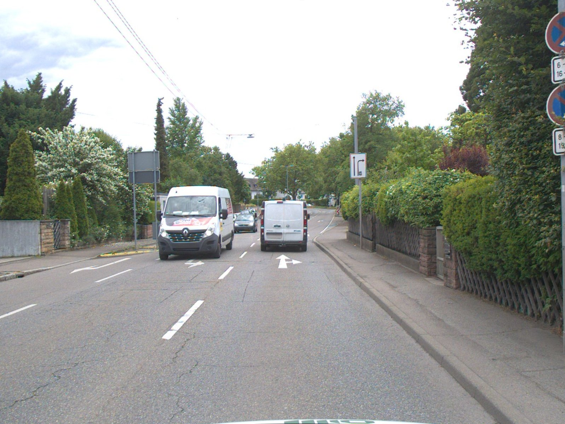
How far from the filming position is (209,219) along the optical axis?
1942 centimetres

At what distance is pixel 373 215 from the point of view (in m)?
20.0

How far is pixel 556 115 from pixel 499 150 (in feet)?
4.91

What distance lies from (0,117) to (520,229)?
34.0 metres

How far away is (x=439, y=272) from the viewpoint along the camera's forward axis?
11.9 meters

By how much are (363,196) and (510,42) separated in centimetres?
1517

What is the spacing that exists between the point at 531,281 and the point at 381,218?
938 cm

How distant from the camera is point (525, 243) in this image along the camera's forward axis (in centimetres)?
678

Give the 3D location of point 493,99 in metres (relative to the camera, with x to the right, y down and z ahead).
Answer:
(2.72, -1.38, 7.27)

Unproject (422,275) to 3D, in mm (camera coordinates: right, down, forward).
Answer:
(2963, 1276, 11993)

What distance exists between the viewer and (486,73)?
7296 mm

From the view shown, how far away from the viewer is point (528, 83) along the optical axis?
5877mm

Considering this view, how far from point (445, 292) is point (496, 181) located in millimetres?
2795

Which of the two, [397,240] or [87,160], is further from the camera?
[87,160]

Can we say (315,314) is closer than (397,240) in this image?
Yes

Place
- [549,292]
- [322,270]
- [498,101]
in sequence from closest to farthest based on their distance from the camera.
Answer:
[549,292]
[498,101]
[322,270]

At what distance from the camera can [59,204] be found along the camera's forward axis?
24318 millimetres

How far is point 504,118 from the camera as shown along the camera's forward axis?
701 cm

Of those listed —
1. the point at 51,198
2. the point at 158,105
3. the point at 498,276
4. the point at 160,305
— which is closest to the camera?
the point at 498,276

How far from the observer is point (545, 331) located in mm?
6251

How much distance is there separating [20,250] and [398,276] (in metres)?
15.2

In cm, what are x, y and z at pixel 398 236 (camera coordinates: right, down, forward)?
(316, 64, 1544)

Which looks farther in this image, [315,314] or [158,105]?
[158,105]
